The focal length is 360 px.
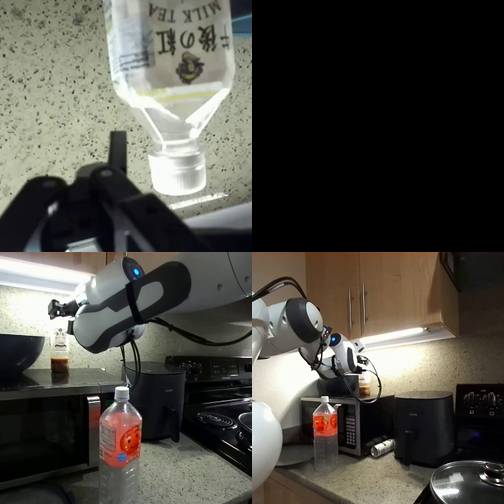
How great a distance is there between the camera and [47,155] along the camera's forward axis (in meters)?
0.31

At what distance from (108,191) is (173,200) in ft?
0.85

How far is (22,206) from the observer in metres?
0.10

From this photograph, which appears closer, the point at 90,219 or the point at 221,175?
the point at 90,219

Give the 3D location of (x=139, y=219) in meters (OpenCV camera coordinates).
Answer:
(0.003, 0.024, 0.092)

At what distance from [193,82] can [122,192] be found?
7.2cm

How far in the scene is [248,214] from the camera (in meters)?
0.39

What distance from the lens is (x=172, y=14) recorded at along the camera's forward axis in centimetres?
15.6

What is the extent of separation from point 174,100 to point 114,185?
6.4 centimetres

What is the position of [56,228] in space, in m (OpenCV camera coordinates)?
(-0.022, 0.032, 0.114)

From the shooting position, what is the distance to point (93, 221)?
11.8 centimetres

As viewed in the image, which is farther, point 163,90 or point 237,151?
point 237,151

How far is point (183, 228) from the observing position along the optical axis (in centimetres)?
8.9

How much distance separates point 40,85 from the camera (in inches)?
11.87

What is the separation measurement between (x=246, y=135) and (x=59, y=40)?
0.22 meters

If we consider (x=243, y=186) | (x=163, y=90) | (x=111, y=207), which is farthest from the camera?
(x=243, y=186)

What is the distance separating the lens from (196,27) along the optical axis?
156mm

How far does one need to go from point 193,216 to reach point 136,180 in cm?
7.7

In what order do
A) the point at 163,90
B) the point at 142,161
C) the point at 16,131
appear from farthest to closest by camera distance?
the point at 142,161 > the point at 16,131 > the point at 163,90

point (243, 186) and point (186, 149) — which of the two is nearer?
point (186, 149)

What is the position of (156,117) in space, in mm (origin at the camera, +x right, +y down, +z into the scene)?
(15, -4, 172)

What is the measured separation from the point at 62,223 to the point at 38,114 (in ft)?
0.66

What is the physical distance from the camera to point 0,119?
294 millimetres
